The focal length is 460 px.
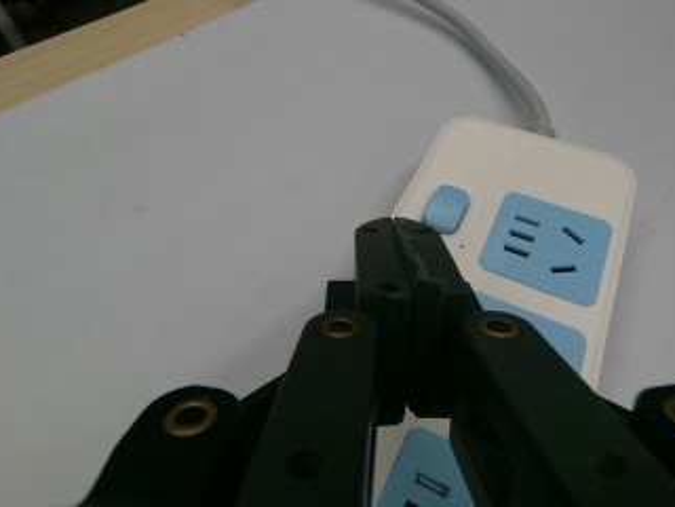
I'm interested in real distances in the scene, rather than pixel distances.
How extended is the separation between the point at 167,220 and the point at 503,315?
6.05 inches

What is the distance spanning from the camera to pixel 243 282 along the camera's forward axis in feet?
0.571

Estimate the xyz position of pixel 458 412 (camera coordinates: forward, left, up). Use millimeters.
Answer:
(79, -21, -28)

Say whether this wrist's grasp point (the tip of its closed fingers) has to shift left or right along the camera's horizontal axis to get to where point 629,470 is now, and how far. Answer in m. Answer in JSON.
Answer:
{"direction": "right", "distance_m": 0.016}

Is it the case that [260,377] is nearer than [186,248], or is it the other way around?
[260,377]

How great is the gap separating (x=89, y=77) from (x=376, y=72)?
6.15 inches

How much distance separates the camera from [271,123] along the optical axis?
0.732 ft

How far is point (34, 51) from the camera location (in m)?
0.304

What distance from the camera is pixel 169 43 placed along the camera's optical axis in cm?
26.8

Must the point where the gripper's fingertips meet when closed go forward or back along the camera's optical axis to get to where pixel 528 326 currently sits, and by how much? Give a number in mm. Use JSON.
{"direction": "back", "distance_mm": 35}

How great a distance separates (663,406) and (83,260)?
0.629 feet

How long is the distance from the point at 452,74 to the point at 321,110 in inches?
2.81

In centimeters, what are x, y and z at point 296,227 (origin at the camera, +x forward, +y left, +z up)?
(18.7, 1.6, 1.1)

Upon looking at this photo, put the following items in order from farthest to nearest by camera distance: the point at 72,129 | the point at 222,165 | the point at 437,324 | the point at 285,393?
1. the point at 72,129
2. the point at 222,165
3. the point at 437,324
4. the point at 285,393

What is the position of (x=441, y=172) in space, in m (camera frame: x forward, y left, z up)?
(0.159, -0.037, 0.029)

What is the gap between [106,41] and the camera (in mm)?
292

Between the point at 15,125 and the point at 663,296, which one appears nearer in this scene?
the point at 663,296

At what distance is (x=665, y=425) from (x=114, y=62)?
0.308 m

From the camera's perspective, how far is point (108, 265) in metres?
0.183

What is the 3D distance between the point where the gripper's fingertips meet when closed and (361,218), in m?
0.078

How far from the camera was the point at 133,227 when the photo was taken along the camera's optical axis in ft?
0.632

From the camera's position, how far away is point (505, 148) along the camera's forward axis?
164 millimetres

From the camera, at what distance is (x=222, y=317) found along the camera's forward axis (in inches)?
6.54

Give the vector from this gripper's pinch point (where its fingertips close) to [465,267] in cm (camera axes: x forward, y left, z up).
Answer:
(2.6, -2.3, -0.2)

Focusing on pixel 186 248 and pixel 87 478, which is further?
pixel 186 248

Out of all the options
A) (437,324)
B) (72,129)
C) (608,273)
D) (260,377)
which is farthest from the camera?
(72,129)

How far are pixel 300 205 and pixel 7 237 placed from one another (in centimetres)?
12.1
